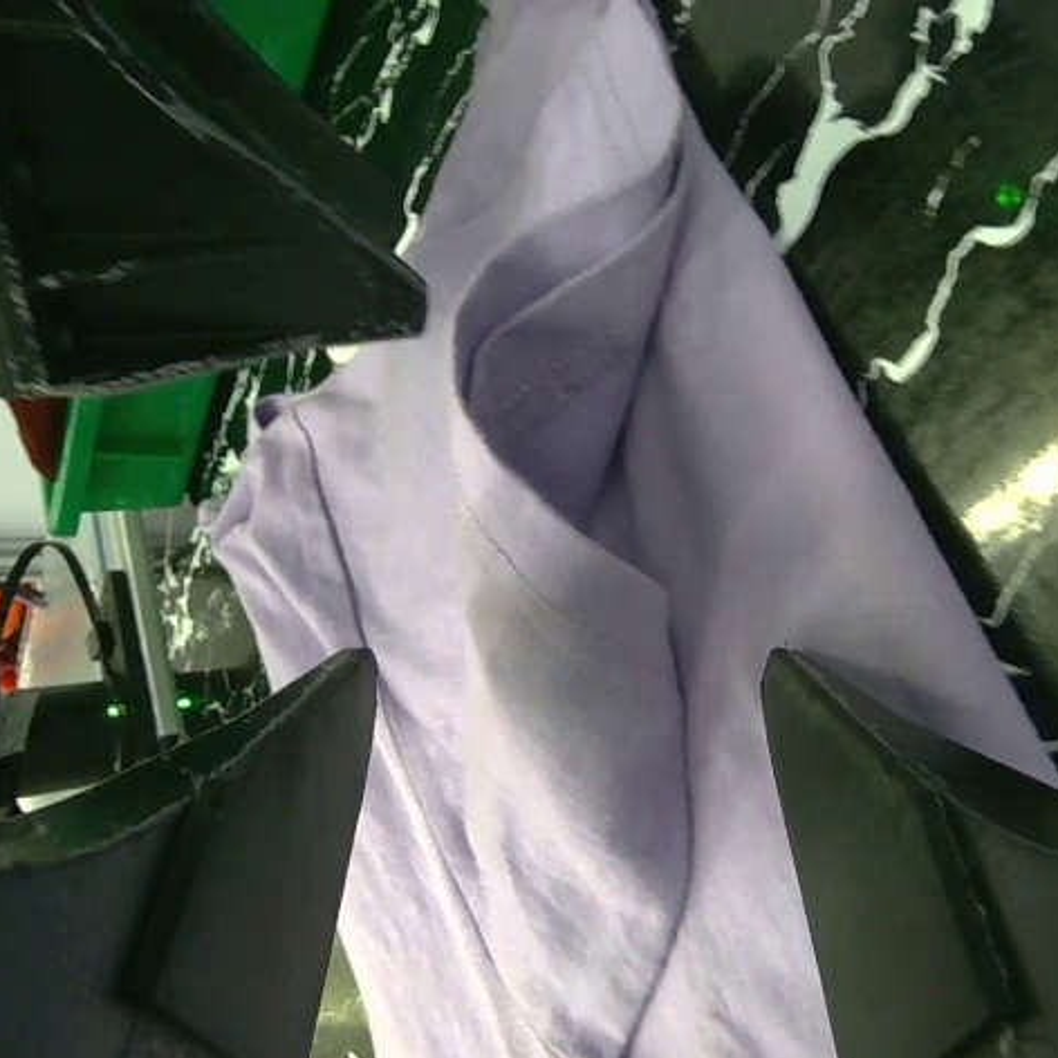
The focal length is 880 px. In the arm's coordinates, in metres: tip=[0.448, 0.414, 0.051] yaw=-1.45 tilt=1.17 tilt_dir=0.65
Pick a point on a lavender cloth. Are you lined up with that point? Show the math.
Lavender cloth: at (572, 671)
Where the gripper would land if lowered vertically: (572, 661)
Error right in the image ≈ 0.000 m
Error up in the image ≈ -0.001 m
Image right, in the arm's axes = (cos(yaw), sin(yaw)) = (cos(-1.45), sin(-1.45)) = (0.121, -0.993)
Image up, in the arm's axes = (-sin(yaw), cos(yaw)) = (0.993, 0.121)
Move = error right × image right + error up × image up = 0.000 × (0.121, -0.993) + (-0.001) × (0.993, 0.121) = (-0.001, 0.000) m
Goal = tip + move = (0.448, 0.414) + (-0.001, 0.000) = (0.447, 0.414) m
Length of the move = √((-0.001)² + 0.000²) = 0.001 m
Lined up (within 0.02 m)? 0.001 < 0.02, so yes
